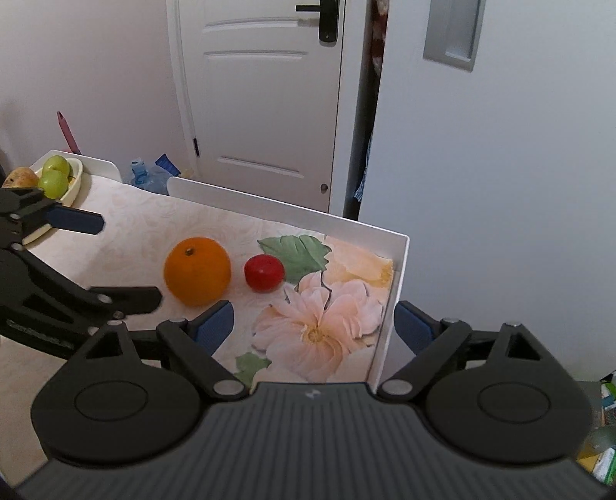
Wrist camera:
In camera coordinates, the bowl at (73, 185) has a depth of 30 centimeters.
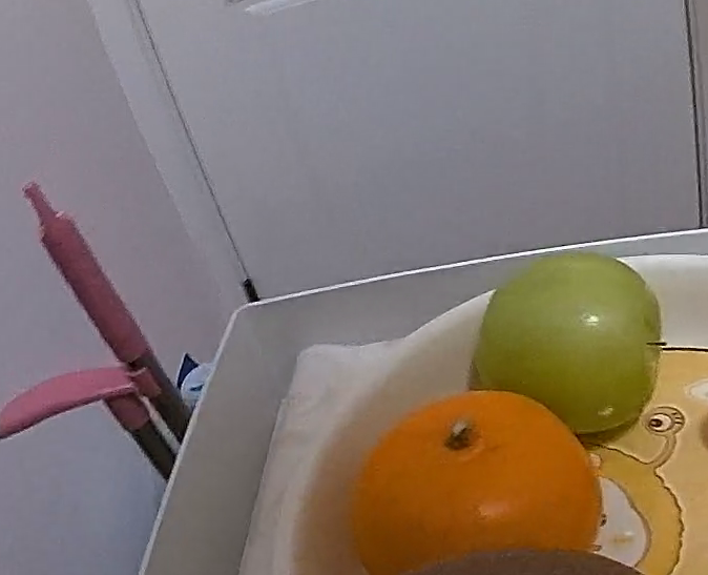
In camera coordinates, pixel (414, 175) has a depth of 123 centimeters.
